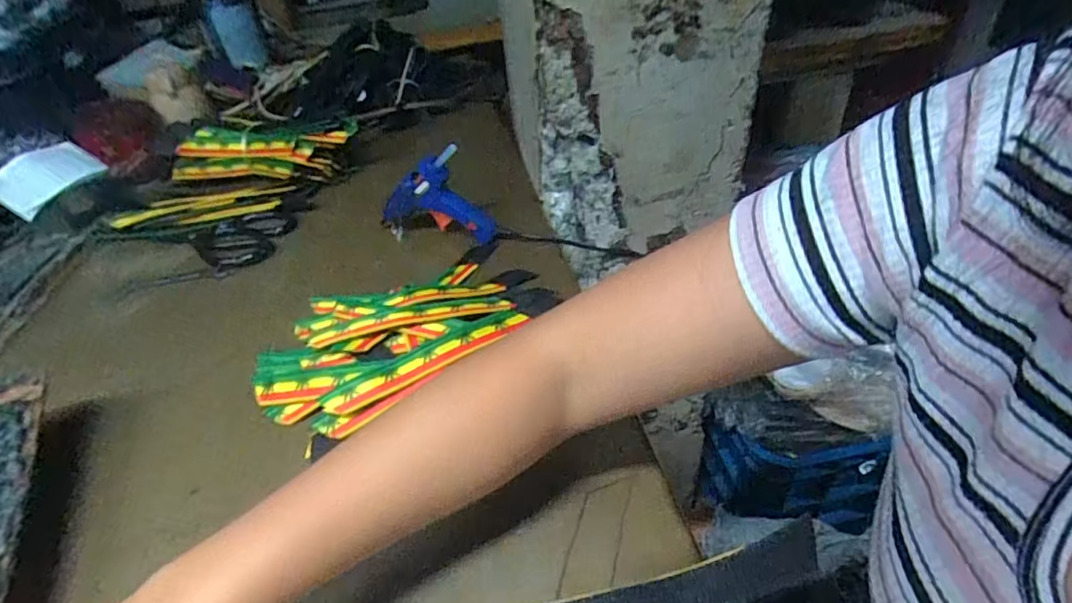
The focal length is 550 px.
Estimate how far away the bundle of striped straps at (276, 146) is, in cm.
76.8
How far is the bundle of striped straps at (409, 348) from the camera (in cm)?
48.4
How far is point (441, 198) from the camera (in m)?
0.590
